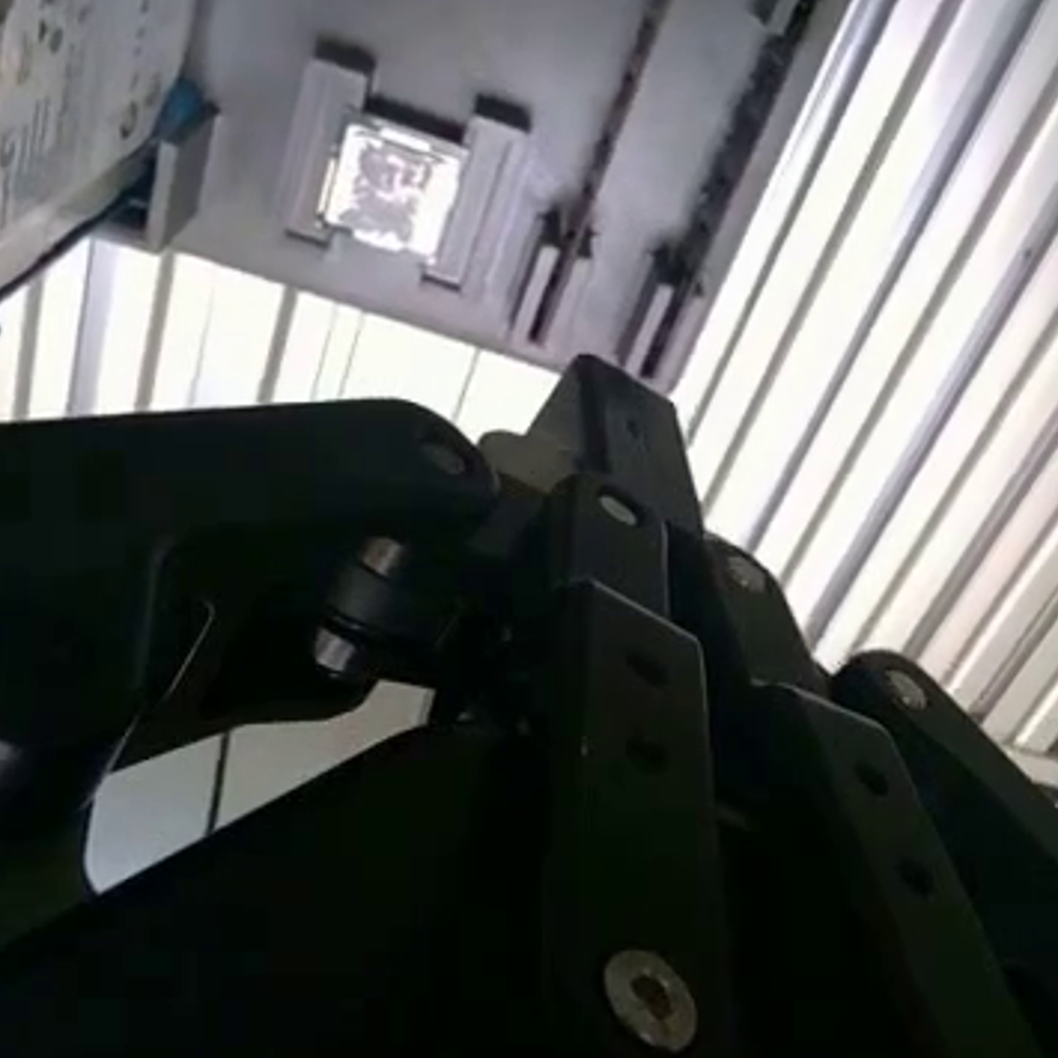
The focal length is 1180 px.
I'm wondering whether the square silver processor is less wide than 20 millimeters. Return a boolean.
false
I want to know how far the square silver processor is from the camera. I need it in millimetres.
338 millimeters
